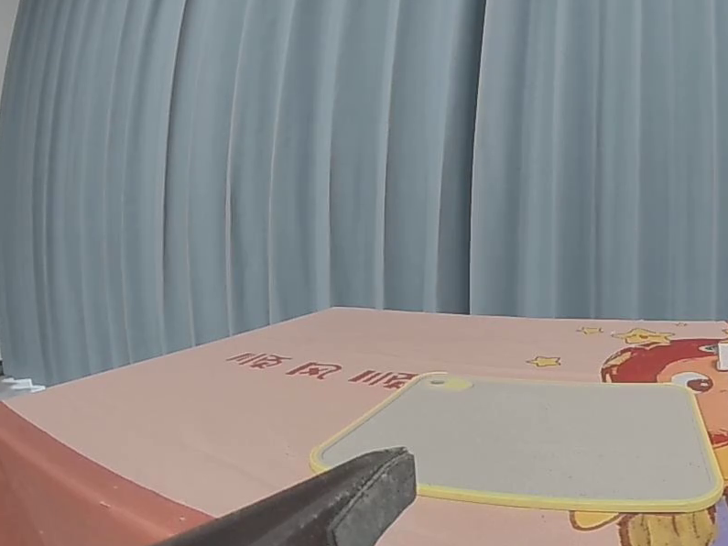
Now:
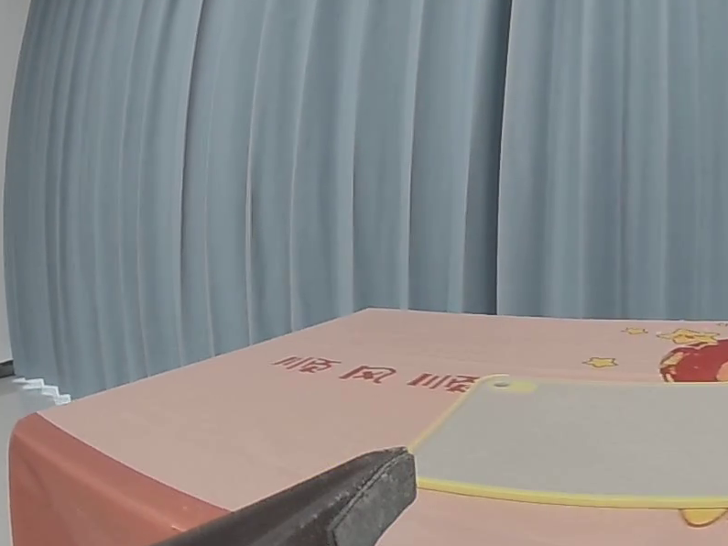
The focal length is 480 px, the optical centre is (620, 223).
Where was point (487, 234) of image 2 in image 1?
[461, 234]
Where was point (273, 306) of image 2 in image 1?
[252, 307]
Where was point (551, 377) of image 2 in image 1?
[490, 376]
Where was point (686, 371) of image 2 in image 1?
[627, 371]
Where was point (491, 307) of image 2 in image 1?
[463, 306]
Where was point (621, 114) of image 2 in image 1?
[594, 113]
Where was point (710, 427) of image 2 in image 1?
[630, 429]
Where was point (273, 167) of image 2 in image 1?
[252, 166]
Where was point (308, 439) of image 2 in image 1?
[240, 429]
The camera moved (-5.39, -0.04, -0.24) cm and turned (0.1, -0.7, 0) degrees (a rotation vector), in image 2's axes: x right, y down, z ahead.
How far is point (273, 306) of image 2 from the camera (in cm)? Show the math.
In image 1: (252, 307)
Lens distortion: too large to triangulate
Depth by eye ≈ 128.2 cm
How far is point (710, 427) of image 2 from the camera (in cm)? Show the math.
In image 1: (630, 429)
Lens distortion: too large to triangulate
Depth by eye ≈ 33.0 cm
